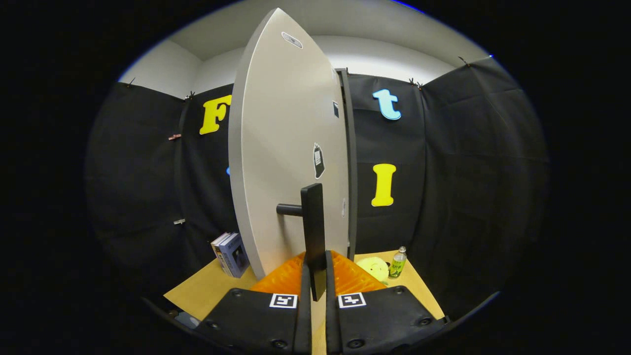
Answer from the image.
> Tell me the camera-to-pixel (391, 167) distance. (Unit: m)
1.03 m
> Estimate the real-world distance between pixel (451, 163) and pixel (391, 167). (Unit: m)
0.44 m
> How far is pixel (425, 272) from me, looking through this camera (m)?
0.86 m
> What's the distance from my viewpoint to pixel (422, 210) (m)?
1.04 m
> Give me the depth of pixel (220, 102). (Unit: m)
0.83 m
